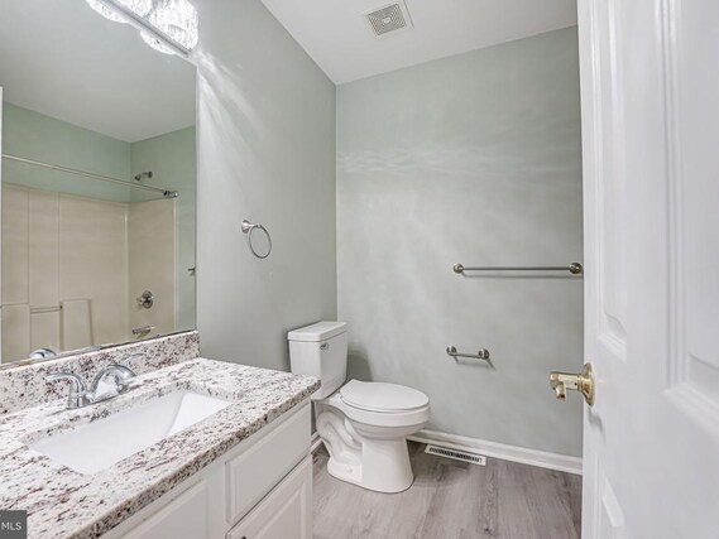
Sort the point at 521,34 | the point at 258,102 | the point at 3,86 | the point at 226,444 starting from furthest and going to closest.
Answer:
the point at 521,34 → the point at 258,102 → the point at 3,86 → the point at 226,444

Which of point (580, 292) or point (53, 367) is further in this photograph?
point (580, 292)

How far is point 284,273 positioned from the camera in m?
1.80

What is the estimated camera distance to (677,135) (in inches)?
11.9

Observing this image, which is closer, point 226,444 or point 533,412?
point 226,444

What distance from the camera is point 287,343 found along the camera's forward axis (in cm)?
179

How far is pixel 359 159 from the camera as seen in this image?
231 centimetres

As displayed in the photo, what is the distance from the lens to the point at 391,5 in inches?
65.7

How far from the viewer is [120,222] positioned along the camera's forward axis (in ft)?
3.37

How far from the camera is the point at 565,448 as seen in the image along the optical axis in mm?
1866

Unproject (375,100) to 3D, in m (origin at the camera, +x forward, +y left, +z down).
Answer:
(2.27, -0.11, -1.19)

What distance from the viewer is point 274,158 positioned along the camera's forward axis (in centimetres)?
172

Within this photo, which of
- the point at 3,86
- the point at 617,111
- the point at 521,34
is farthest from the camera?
the point at 521,34

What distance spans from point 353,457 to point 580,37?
6.37 ft

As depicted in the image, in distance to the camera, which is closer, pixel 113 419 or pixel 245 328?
pixel 113 419

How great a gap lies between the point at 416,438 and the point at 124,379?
1.79 m

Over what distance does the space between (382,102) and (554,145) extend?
1111 mm

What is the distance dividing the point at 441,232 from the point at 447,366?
33.6 inches

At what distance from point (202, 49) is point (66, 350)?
1.22 metres

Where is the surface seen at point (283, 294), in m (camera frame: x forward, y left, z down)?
(1.77, 0.43, 0.14)

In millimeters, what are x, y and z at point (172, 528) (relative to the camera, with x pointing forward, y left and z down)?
(552, 330, 455)

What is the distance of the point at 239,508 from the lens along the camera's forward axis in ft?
2.32

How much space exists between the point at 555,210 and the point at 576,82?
0.70m
